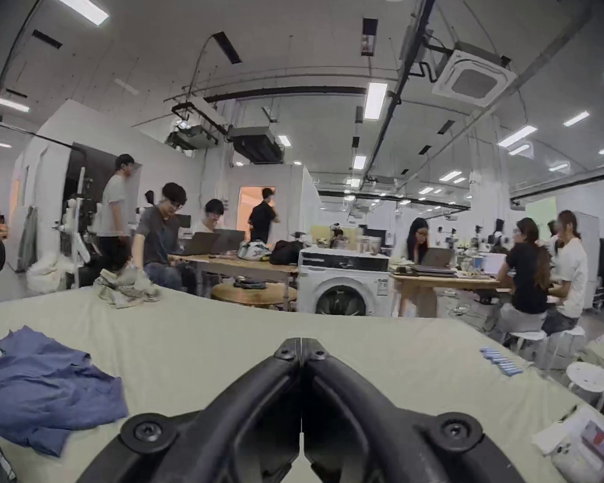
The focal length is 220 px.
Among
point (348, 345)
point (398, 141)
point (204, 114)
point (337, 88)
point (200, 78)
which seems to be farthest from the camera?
point (398, 141)

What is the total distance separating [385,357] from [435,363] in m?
0.166

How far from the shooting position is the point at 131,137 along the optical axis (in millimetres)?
3601

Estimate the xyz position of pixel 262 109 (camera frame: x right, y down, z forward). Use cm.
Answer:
(-128.0, -437.2, 645.0)

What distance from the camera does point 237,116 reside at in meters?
5.830

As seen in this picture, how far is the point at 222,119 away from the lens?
4.244 m

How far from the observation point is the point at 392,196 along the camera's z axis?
25.693 ft

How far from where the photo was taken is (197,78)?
15.536ft

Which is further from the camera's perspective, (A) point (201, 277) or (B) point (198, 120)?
(B) point (198, 120)

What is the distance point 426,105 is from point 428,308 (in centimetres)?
632.5

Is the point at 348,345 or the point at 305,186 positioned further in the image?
the point at 305,186

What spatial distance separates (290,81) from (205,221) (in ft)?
15.802

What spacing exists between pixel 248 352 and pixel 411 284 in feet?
3.647

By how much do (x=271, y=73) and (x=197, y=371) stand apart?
632.9cm

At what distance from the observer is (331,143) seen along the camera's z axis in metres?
8.005

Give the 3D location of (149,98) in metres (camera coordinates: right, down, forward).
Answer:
(-4.821, -4.546, 4.977)

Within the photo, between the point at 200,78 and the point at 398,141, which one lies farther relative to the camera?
the point at 398,141

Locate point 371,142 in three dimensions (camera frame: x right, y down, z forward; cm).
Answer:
(274.4, -392.8, 800.1)

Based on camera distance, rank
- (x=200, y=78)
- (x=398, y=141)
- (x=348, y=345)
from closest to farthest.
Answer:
(x=348, y=345) < (x=200, y=78) < (x=398, y=141)

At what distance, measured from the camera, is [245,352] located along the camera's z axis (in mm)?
604

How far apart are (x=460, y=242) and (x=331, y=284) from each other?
6.232 metres

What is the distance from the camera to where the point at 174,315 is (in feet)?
2.590

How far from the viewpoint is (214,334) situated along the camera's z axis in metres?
0.690
